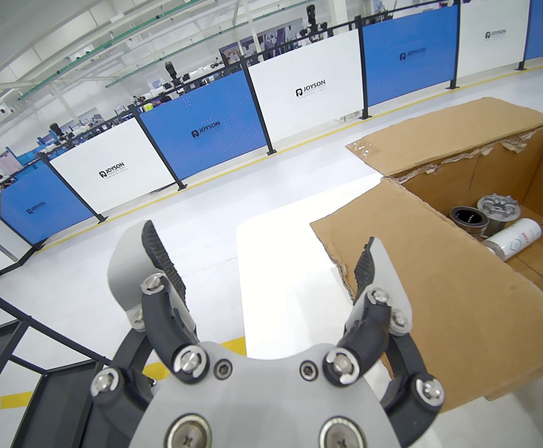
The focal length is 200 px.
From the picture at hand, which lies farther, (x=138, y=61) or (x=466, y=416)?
(x=138, y=61)

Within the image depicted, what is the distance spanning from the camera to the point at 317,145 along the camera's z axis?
8.304 ft

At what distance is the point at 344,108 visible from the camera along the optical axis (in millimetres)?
2621

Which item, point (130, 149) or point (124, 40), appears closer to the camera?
point (130, 149)

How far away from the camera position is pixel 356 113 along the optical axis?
2.790m

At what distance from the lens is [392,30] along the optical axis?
7.033ft

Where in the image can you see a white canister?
(513,240)

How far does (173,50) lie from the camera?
5742 mm

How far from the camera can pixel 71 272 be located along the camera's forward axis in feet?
6.718

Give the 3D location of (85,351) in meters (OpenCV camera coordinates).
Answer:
(-0.636, 0.442, 0.675)

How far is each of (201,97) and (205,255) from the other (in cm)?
190.3

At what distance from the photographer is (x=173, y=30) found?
5.562 meters

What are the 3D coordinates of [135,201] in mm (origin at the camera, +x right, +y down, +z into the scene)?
(-1900, -393, 2980)

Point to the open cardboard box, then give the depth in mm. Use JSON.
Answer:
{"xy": [445, 304], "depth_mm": 152}

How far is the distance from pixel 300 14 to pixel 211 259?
25.496 feet

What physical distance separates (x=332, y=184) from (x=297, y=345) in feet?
5.586

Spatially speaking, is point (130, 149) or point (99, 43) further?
point (99, 43)

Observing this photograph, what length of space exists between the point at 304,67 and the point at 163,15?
6.234 metres

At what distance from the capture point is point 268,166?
247.0 cm

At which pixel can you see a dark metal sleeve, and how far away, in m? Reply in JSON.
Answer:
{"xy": [469, 219], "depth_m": 0.284}
